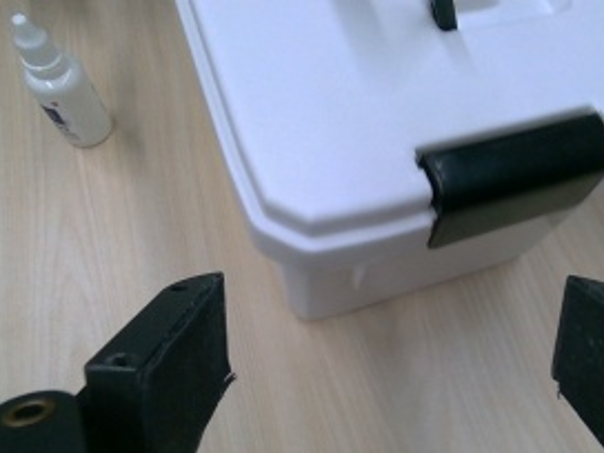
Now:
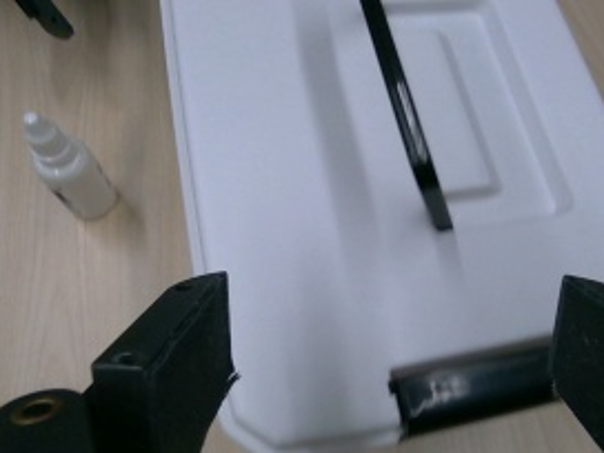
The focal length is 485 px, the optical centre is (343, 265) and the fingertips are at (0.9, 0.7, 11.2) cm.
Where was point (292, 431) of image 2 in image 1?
[325, 206]
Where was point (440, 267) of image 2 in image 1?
[450, 62]
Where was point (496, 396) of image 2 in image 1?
[522, 169]
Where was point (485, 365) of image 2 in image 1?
[506, 141]
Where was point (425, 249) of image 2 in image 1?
[432, 48]
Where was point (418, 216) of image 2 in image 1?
[422, 18]
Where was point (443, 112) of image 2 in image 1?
out of view
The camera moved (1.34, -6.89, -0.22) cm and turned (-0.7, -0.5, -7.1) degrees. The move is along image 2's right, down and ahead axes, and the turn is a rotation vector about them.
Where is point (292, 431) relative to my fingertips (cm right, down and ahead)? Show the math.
Same point in image 1: (325, 206)
Lens distortion: small
Corrected for the turn = (325, 206) rotated by (0.7, 0.5, 7.1) degrees = (337, 198)
Disparity in y = 198 − 431 = -233 px
Pixels from centre = 198 − 265 = -67 px
Depth = (focal length × move down − pixels from centre × move ahead) ÷ disparity = (485 × (-6.89) − (-67) × (-0.22)) ÷ (-233) = (-3341.65 − 14.74) ÷ (-233) = -3356.39 ÷ (-233) = 14.4 cm
Right of the camera = (x − centre x) × depth ÷ focal length = (292 − 343) × 14.4 ÷ 485 = -1.5 cm
Down from the camera = (y − centre y) × depth ÷ focal length = (431 − 265) × 14.4 ÷ 485 = 4.9 cm
Offset = (right, down, depth) − fingertips = (-1.5, 4.9, 14.4) − (0.9, 0.7, 11.2) = (-2.4, 4.2, 3.2) cm
Between the fingers? no
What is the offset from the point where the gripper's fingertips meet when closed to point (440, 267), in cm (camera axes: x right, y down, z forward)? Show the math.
Same point in image 1: (450, 62)
Lens distortion: small
Corrected for the turn = (450, 62) rotated by (0.7, 0.5, 7.1) degrees = (480, 70)
Disparity in y = 70 − 267 = -197 px
Pixels from centre = 70 − 265 = -195 px
Depth = (focal length × move down − pixels from centre × move ahead) ÷ disparity = (485 × (-6.89) − (-195) × (-0.22)) ÷ (-197) = (-3341.65 − 42.9) ÷ (-197) = -3384.55 ÷ (-197) = 17.2 cm
Right of the camera = (x − centre x) × depth ÷ focal length = (440 − 343) × 17.2 ÷ 485 = 3.4 cm
Down from the camera = (y − centre y) × depth ÷ focal length = (267 − 265) × 17.2 ÷ 485 = 0.1 cm
Offset = (right, down, depth) − fingertips = (3.4, 0.1, 17.2) − (0.9, 0.7, 11.2) = (2.5, -0.6, 6.0) cm
Between the fingers? no
